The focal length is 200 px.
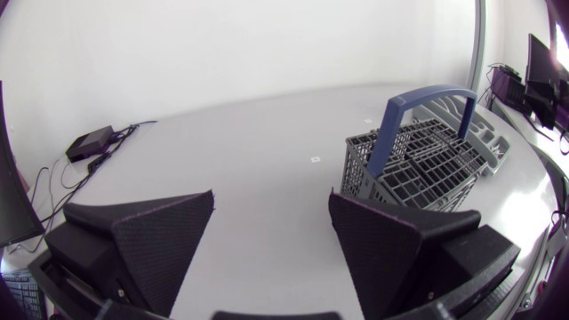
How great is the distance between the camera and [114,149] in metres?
0.528

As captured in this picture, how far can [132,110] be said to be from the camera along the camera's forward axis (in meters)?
0.633

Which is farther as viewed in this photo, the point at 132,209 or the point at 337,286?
the point at 337,286

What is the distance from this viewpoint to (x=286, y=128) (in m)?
0.537

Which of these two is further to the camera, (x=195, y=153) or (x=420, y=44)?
(x=420, y=44)

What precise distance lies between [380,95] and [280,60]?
40.0 cm

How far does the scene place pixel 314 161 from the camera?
419mm

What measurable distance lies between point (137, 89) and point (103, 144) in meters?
0.239

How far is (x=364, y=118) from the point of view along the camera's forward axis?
1.792 ft

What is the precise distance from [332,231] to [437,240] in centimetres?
27.6

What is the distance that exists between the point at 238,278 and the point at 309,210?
15.9 cm

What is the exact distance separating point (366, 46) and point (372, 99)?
0.762ft

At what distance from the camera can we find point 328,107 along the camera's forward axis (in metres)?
0.622

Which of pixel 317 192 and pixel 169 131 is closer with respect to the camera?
pixel 317 192

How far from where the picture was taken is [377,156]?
196 mm

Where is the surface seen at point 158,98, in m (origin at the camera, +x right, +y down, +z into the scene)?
(-0.432, -0.172, 0.639)

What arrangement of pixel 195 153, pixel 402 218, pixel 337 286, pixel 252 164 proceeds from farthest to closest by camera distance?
pixel 195 153 → pixel 252 164 → pixel 337 286 → pixel 402 218

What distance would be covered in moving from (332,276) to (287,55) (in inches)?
25.96

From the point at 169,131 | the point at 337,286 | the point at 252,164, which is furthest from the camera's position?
the point at 169,131

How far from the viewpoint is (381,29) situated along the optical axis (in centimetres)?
64.9

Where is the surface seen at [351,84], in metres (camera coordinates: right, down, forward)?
(0.315, -0.251, 0.776)

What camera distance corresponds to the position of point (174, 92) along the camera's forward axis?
643mm

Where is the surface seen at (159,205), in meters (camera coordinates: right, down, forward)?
(-0.042, 0.022, 0.061)
